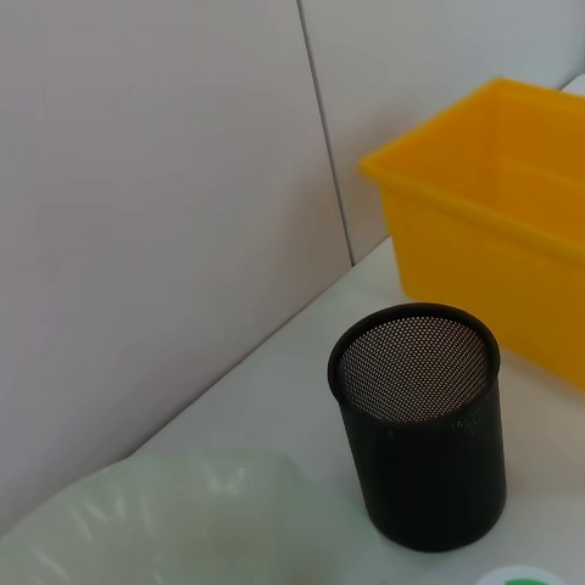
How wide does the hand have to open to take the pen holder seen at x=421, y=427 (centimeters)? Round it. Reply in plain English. The span of the pen holder seen at x=421, y=427 from edge to edge is 7 centimeters.
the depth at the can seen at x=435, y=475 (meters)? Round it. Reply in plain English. The range from the camera to the can seen at x=435, y=475 is 0.35 meters.
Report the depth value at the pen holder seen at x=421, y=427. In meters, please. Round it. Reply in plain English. The estimated depth of the pen holder seen at x=421, y=427 from the camera is 0.33 meters.
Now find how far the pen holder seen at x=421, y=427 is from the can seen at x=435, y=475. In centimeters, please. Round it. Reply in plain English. distance from the can seen at x=435, y=475 to the pen holder seen at x=421, y=427 is roughly 4 centimeters
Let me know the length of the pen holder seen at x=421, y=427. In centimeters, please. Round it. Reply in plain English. The true length of the pen holder seen at x=421, y=427, not its pixel size, is 13 centimeters.
